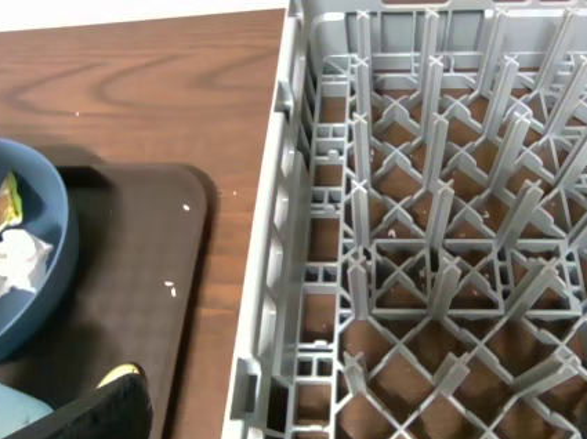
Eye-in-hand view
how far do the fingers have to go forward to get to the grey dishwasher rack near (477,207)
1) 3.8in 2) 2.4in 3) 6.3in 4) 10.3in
4
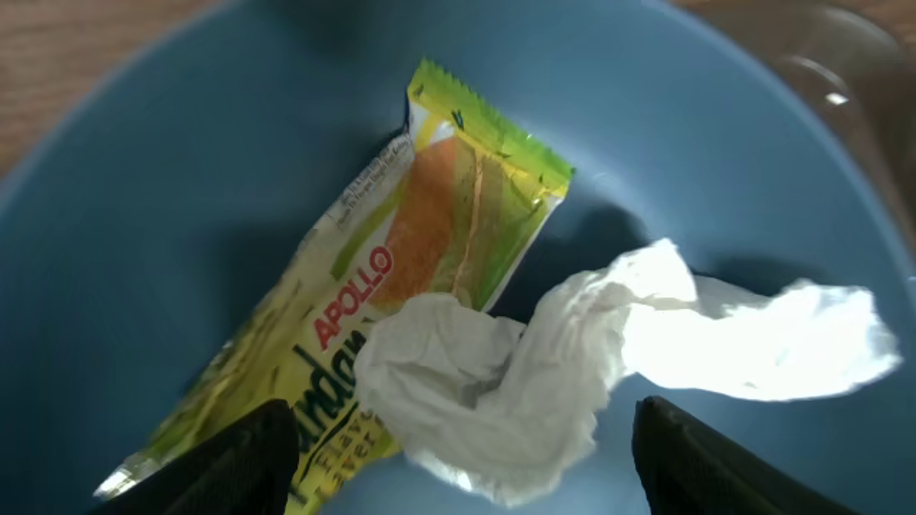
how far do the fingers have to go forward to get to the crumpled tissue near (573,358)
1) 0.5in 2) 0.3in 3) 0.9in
3
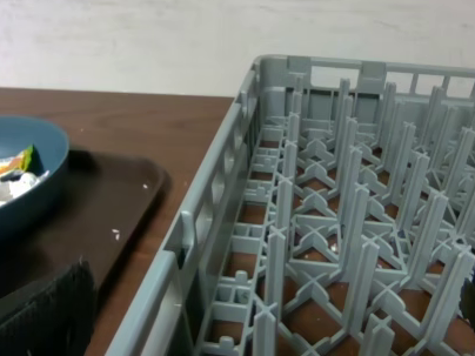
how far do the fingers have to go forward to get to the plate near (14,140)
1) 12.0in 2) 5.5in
1
